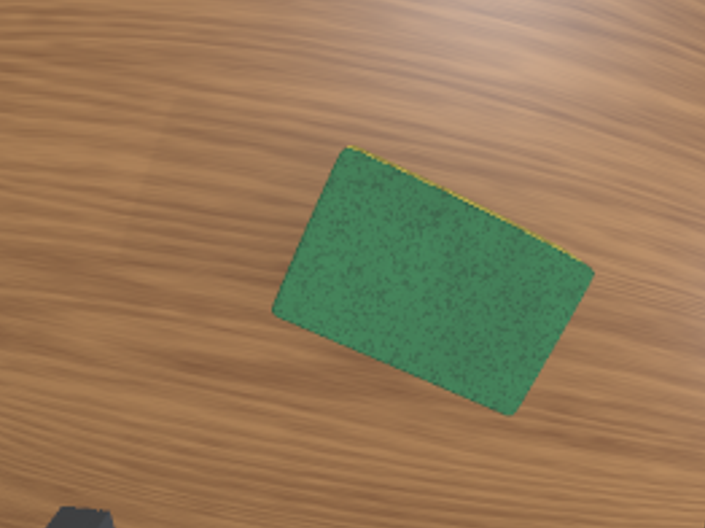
What is the true 3D distance from the sponge @ [429, 281] to the spot at [383, 305]? Roughly is fine.
2 centimetres.
Please determine whether the spot at [383, 305] is closer to the camera than the spot at [195, 405].
Yes.
Estimate the camera's range to the sponge @ [429, 281]. Roughly is fine.
22 centimetres.
What is the distance between the camera and the spot at [308, 246]? Roughly is fine.
22 centimetres.
What depth would a depth sensor at the camera report for the spot at [585, 41]? Roughly is fine.
24 centimetres.
